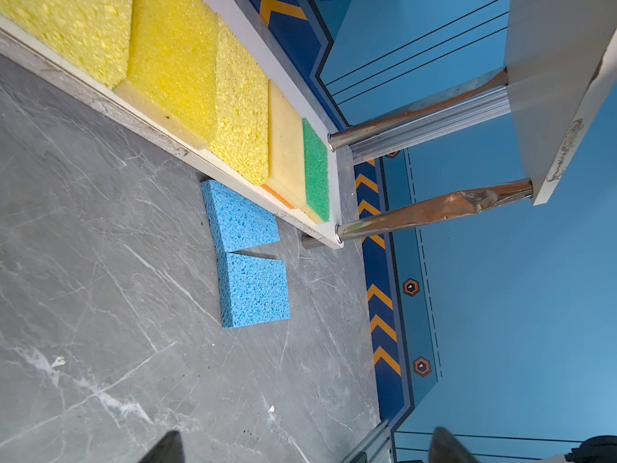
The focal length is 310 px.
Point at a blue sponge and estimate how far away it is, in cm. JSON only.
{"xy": [253, 286], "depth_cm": 36.9}
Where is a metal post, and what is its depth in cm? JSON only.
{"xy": [461, 203], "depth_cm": 42.7}
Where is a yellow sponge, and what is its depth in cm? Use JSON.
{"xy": [82, 27], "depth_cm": 16.3}
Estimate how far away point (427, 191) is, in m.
0.869
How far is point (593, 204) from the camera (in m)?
0.696
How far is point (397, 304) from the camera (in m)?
0.859
